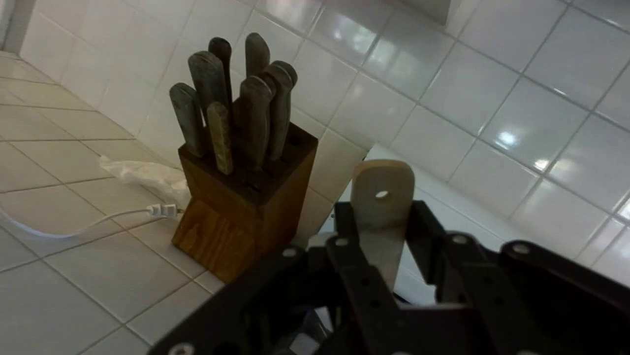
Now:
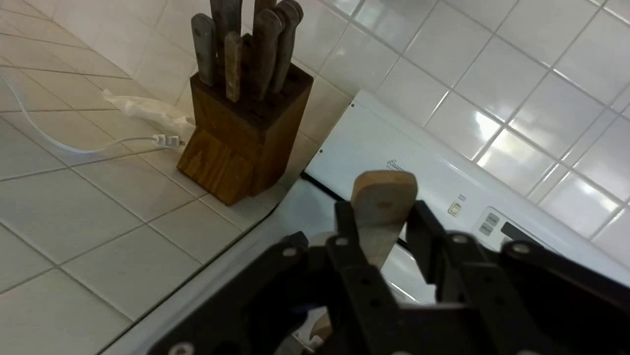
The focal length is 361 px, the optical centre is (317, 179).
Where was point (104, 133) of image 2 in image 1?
[92, 208]
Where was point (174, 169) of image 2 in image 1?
[169, 244]
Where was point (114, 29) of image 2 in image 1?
[118, 90]
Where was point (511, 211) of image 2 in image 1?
hidden
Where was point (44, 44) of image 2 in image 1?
[45, 111]
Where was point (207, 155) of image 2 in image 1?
[204, 228]
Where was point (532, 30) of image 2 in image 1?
[566, 69]
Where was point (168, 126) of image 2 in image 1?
[166, 192]
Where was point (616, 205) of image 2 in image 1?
out of view
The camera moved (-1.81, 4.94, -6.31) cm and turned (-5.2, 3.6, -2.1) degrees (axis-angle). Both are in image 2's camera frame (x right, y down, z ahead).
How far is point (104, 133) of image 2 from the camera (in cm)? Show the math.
Same point in image 1: (92, 208)
Lens distortion: small
Corrected for the turn = (92, 208) rotated by (5.2, -3.6, 2.1) degrees = (59, 167)
Disparity in x = 59 - 104 = -45 px
Pixels from centre = 59 - 317 = -258 px
Depth = (focal length * move right - pixels from centre * move ahead) / disparity = (361 * (-1.81) - (-258) * (-6.31)) / (-45) = (-653.41 - 1627.98) / (-45) = -2281.39 / (-45) = 50.7 cm
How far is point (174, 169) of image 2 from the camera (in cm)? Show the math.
Same point in image 1: (169, 244)
Lens distortion: small
Corrected for the turn = (169, 244) rotated by (5.2, -3.6, 2.1) degrees = (142, 206)
Disparity in y = 206 - 169 = 37 px
Pixels from centre = 206 - 179 = 27 px
Depth = (focal length * move down - pixels from centre * move ahead) / disparity = (361 * 4.94 - 27 * (-6.31)) / 37 = (1783.34 - (-170.37)) / 37 = 1953.71 / 37 = 52.8 cm
